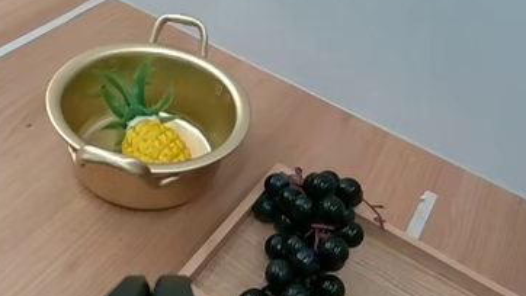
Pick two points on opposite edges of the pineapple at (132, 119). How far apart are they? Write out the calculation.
Physical size ≈ 5.4 cm
Edge pixels: (107, 127), (165, 109)
Size in pixels = sqrt((165 - 107)^2 + (127 - 109)^2) = 61 px
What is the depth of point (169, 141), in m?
0.454
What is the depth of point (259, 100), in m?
0.607
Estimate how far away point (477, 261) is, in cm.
48.6
